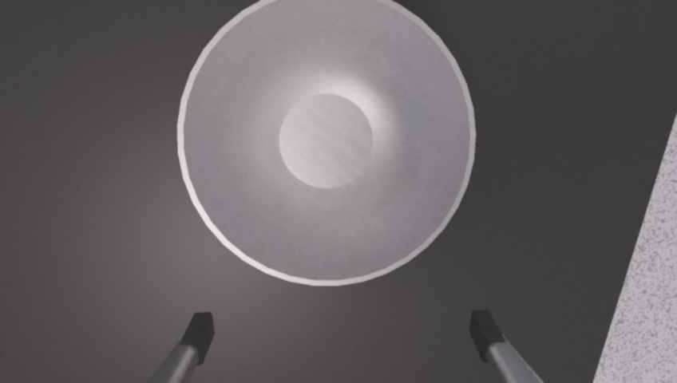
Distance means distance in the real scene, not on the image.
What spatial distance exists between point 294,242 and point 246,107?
0.301 feet

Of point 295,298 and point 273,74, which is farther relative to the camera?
point 295,298

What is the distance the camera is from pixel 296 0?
0.211 meters

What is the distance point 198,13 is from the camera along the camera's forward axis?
26.2cm

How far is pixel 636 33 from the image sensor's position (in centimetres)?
28.1

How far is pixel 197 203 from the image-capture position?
217 millimetres

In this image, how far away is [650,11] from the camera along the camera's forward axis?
0.917 feet

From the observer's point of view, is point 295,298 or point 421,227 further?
point 295,298

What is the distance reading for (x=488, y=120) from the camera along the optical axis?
0.283 m

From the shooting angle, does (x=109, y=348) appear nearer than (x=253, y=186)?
No

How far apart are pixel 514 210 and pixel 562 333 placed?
0.350ft

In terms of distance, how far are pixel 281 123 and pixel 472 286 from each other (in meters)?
0.184

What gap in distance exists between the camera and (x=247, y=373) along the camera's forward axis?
0.299 m

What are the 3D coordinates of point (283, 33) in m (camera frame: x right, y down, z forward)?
(-0.032, -0.093, 0.236)

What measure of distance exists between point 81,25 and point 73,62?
2.4 cm

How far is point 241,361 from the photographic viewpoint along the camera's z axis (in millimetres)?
297

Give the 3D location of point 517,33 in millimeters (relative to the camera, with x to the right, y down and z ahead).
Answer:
(123, -109, 276)
